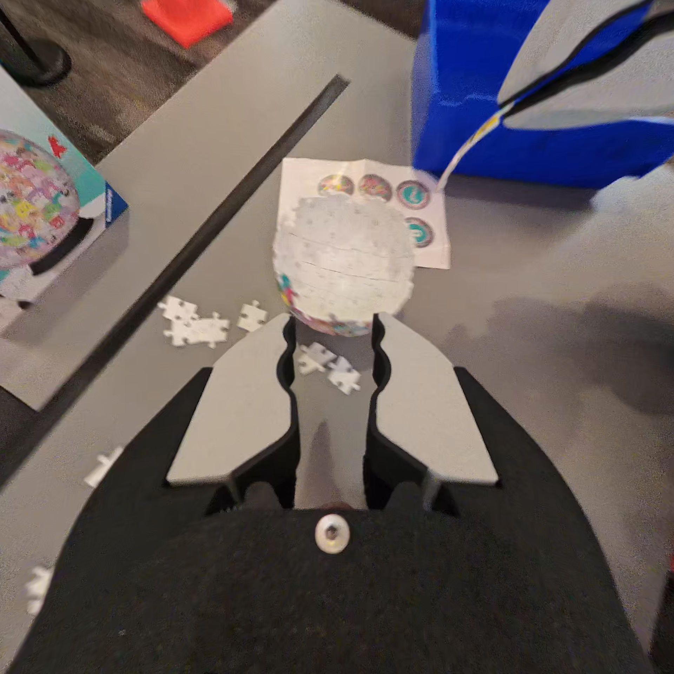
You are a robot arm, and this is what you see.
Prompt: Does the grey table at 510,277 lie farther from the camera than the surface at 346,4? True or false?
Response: false

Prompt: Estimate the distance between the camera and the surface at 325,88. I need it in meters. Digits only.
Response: 0.404

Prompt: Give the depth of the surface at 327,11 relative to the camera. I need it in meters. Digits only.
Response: 0.445

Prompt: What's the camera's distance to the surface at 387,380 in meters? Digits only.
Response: 0.088

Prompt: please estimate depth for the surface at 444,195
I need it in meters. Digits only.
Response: 0.369

